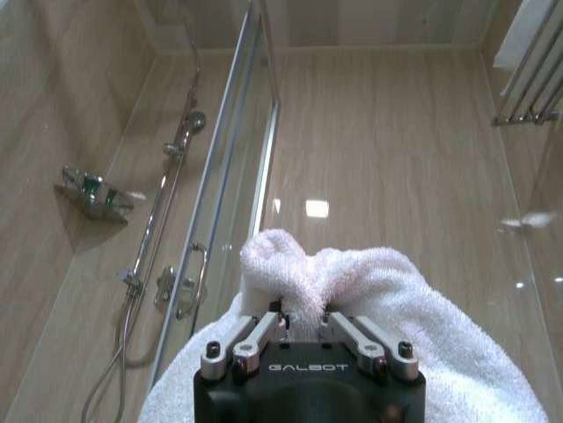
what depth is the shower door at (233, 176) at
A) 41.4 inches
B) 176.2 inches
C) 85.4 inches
A

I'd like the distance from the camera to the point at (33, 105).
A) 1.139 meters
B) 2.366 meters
A

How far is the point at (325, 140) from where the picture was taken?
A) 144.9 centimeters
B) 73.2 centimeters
A

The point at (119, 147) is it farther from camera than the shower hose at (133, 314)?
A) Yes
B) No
A

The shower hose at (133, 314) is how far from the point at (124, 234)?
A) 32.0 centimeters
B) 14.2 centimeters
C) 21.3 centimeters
A

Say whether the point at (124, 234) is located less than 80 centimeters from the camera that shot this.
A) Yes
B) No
B

